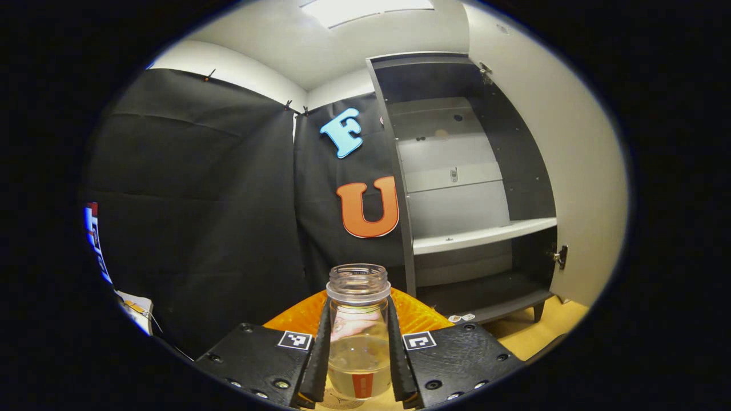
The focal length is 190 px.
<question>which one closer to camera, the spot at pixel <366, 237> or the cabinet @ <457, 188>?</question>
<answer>The cabinet @ <457, 188>.</answer>
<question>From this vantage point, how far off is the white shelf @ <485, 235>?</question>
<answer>Roughly 284 mm.</answer>
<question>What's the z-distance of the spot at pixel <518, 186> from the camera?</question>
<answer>Roughly 392 mm.</answer>
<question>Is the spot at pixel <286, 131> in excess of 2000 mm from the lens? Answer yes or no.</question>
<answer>No.</answer>
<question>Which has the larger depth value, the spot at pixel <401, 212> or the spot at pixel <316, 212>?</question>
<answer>The spot at pixel <316, 212>.</answer>
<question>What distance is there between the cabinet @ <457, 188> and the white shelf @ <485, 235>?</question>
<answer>Roughly 291 mm.</answer>
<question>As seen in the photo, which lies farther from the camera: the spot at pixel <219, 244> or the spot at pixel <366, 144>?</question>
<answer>The spot at pixel <366, 144>.</answer>
